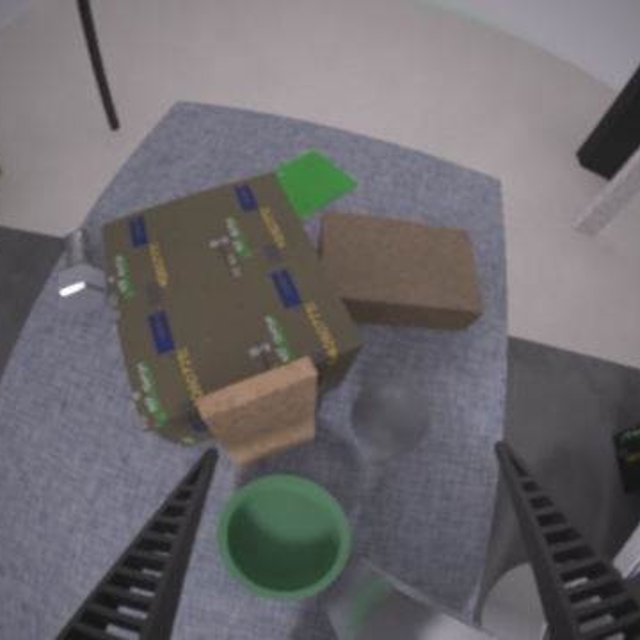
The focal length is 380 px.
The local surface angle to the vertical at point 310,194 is 90°.
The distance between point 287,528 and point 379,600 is 8 centimetres.
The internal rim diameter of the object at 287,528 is 5 centimetres.
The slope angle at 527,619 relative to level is 88°.
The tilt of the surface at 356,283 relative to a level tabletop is 0°.
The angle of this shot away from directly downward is 26°.
